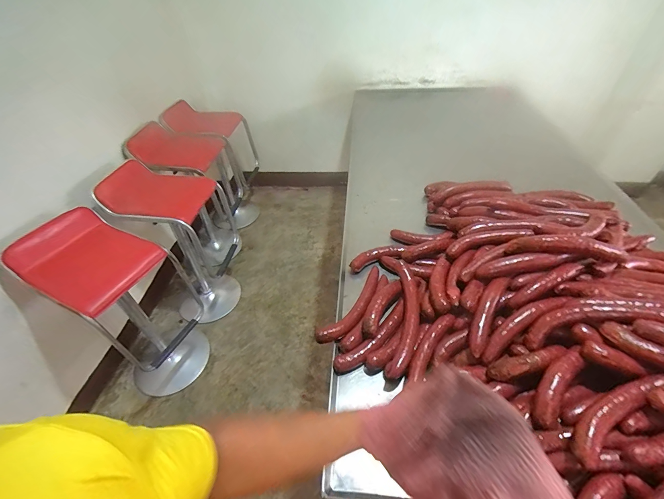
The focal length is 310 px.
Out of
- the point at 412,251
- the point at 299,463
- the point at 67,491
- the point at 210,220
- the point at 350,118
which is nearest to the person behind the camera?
the point at 67,491

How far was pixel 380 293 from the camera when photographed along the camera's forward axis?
87.3 cm

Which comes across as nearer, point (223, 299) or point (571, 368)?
point (571, 368)

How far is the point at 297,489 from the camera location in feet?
4.073

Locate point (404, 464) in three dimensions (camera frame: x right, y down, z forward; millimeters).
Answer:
(98, 292, 427)

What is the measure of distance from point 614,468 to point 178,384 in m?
1.637

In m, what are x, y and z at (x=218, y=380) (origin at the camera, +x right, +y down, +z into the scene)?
(-0.572, 0.657, 1.581)

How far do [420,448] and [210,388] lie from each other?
56.09 inches

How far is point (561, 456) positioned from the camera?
0.544 metres

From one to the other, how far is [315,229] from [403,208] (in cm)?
110.1

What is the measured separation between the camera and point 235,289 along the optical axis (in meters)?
1.928

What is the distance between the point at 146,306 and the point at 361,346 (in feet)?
5.403

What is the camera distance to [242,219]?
2.355m

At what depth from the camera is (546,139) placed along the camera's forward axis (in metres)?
2.046

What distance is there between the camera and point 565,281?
0.742 metres

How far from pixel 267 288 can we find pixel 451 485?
1631 mm

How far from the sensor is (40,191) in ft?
2.748

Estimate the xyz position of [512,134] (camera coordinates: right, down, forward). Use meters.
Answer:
(1.229, -0.782, 2.139)

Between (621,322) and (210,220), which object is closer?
(621,322)

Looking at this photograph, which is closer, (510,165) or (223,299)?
(223,299)

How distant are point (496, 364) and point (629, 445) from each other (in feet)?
0.730

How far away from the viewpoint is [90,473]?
193 millimetres

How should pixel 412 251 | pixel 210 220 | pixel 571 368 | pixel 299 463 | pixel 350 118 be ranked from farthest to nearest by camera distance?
pixel 350 118 > pixel 210 220 > pixel 412 251 > pixel 571 368 > pixel 299 463
